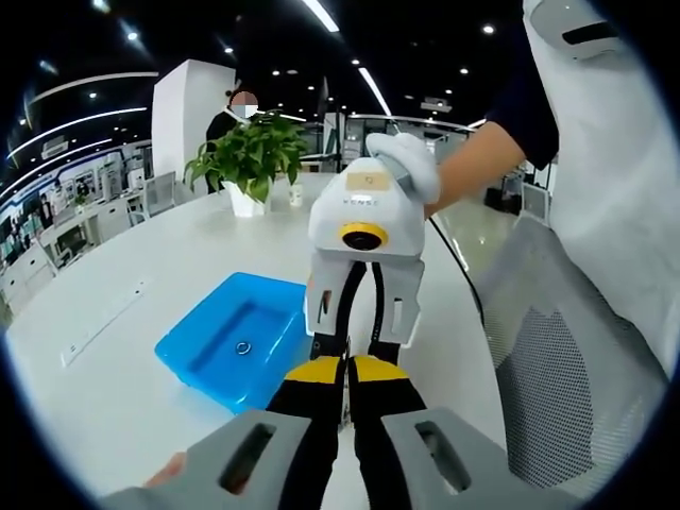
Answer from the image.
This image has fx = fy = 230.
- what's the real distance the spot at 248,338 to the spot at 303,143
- roughly 59.5 centimetres
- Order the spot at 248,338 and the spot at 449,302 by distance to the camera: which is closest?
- the spot at 248,338
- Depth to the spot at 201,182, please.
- roughly 247.0 centimetres
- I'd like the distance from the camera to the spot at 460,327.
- roughly 27.5 centimetres
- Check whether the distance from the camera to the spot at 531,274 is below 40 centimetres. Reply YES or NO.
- YES
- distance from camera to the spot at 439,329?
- roughly 27.4 centimetres
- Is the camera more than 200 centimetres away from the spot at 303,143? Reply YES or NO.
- NO
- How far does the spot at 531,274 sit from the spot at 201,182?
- roughly 330.1 centimetres
